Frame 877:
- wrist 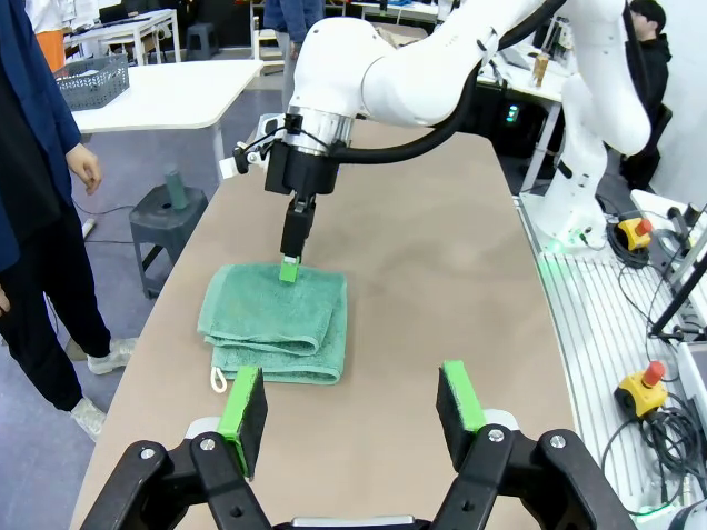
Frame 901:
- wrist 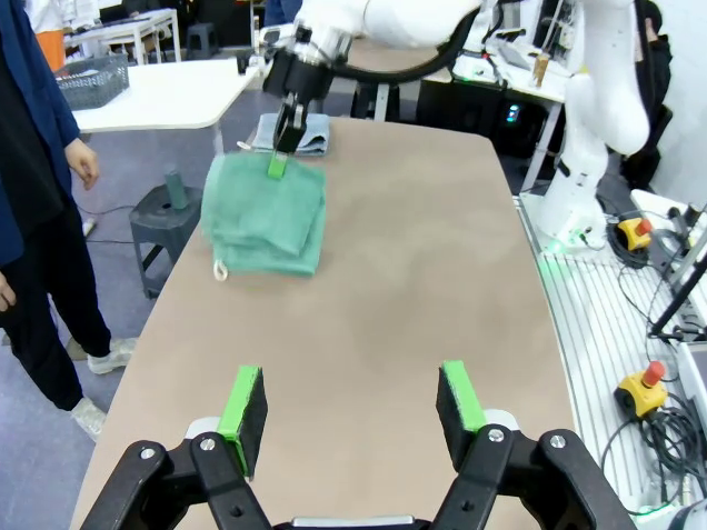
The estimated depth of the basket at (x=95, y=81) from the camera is 102 centimetres.
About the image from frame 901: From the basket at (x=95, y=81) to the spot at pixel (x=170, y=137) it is 179 centimetres.
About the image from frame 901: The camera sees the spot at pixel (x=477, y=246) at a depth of 68 centimetres.
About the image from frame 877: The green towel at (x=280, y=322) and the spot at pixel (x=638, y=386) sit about 63 centimetres from each other.
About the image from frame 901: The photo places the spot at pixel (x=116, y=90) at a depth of 113 centimetres.
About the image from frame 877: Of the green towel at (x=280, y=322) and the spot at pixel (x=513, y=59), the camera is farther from the spot at pixel (x=513, y=59).
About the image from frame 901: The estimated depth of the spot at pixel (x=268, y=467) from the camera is 40 centimetres.
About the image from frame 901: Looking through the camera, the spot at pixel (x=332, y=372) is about 49 centimetres away.
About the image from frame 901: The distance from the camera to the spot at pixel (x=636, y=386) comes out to 58 centimetres.
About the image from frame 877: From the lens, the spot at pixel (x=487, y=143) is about 97 centimetres away.
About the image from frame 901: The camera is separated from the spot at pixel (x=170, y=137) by 269 centimetres.
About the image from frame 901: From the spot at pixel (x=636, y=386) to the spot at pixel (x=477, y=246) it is 40 centimetres.
